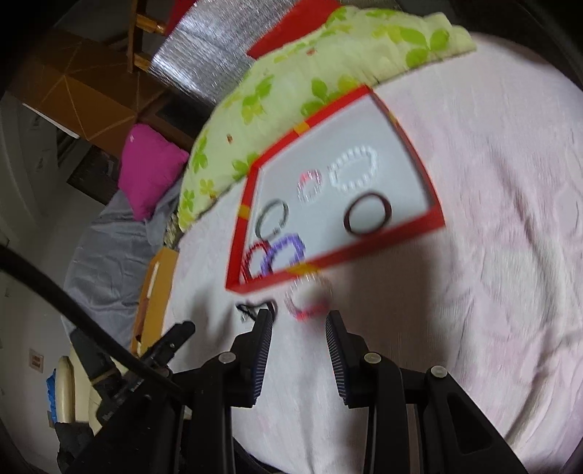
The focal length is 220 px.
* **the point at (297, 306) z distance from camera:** 0.228 metres
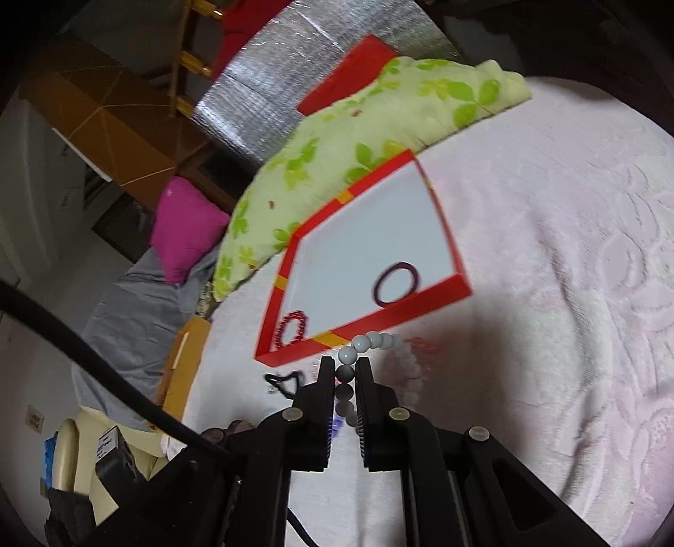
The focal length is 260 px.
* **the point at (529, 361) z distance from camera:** 0.129 metres
